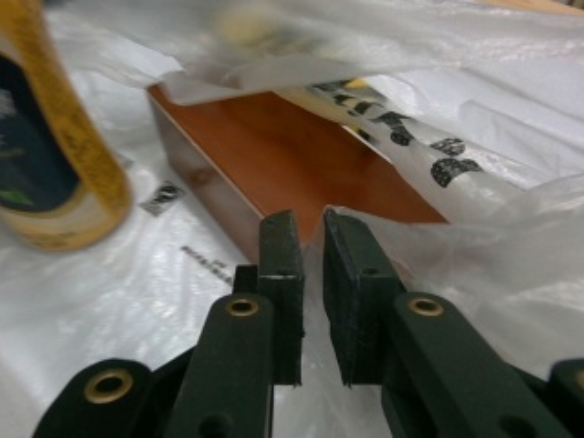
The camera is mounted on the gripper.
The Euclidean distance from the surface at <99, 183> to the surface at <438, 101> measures 0.213 m.
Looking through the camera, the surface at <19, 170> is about 0.151 m away.
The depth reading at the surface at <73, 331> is 0.163 m.
